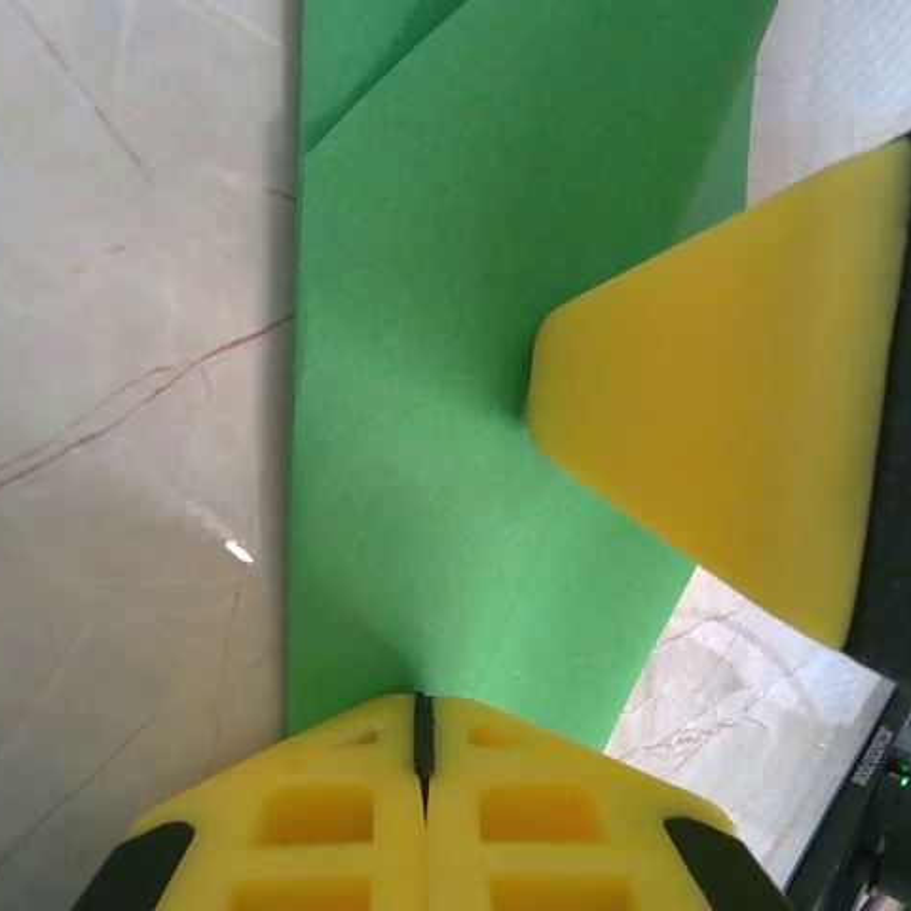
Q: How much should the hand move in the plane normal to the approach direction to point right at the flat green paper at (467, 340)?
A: 0.5 centimeters right, 4.7 centimeters up
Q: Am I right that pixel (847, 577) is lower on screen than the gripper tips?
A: no
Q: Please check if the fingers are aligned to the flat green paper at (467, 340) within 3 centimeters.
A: no
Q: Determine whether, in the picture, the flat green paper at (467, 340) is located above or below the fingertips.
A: above
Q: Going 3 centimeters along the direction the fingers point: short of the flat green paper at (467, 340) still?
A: no
